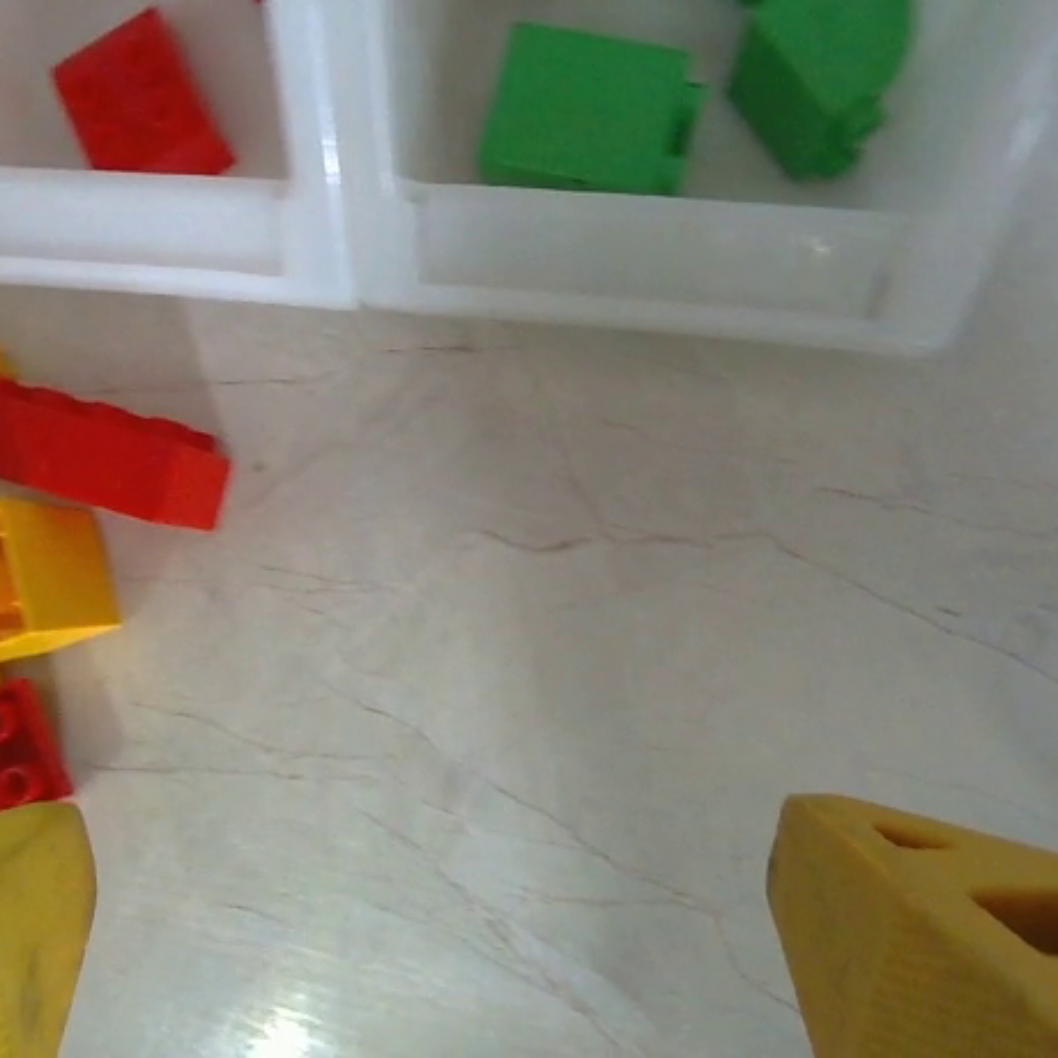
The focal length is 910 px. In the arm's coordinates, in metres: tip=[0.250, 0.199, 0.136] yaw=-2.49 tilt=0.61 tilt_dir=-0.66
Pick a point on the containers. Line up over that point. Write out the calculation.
Containers: pixel (311, 219)
Going straight down, the gripper lands at: (519, 721)
Error right in the image ≈ -0.036 m
Error up in the image ≈ 0.105 m
Image right, in the arm's axes = (cos(yaw), sin(yaw)) = (cos(-2.49), sin(-2.49)) = (-0.795, -0.606)
Image up, in the arm's axes = (-sin(yaw), cos(yaw)) = (0.606, -0.795)
Move = error right × image right + error up × image up = -0.036 × (-0.795, -0.606) + 0.105 × (0.606, -0.795) = (0.092, -0.062) m
New position = tip + move = (0.250, 0.199) + (0.092, -0.062) = (0.342, 0.137) m
Distance to move = √(0.092² + (-0.062)²) = 0.111 m
Lined up before the move (within 0.02 m)? 0.111 ≥ 0.02, so no
